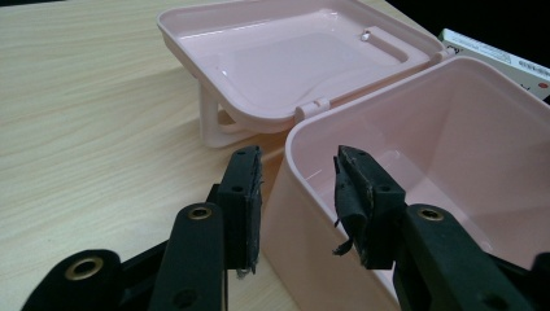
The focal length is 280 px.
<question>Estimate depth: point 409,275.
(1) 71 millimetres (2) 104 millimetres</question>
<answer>1</answer>
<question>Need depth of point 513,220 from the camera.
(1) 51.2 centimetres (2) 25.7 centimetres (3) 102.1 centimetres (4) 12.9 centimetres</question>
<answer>2</answer>
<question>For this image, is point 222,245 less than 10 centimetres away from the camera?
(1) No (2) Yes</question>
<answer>2</answer>
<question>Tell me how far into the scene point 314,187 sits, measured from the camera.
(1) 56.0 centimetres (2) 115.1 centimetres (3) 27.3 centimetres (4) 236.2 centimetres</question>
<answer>3</answer>
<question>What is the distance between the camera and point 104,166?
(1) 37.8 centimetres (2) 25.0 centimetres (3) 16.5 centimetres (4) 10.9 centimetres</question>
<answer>2</answer>
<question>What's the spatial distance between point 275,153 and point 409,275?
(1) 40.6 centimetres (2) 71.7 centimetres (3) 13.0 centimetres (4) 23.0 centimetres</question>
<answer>4</answer>
